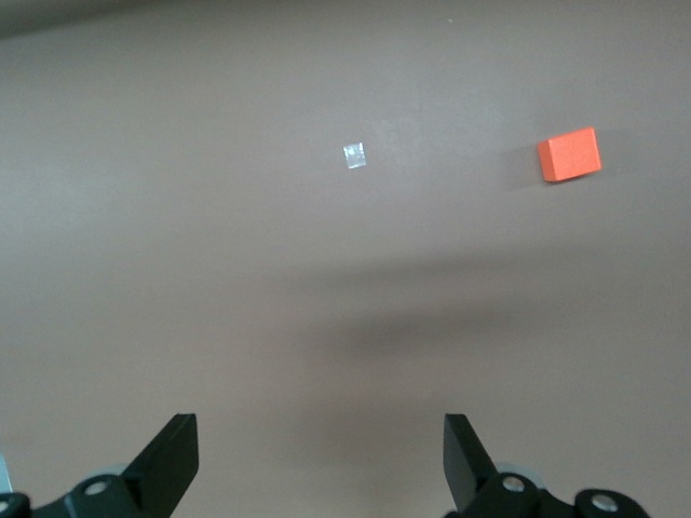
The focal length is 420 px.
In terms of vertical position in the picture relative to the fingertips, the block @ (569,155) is further up.
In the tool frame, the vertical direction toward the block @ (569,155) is up.
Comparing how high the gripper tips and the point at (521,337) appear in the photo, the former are lower.
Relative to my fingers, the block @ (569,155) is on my right.
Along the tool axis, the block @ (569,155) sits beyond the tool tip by 13 inches.
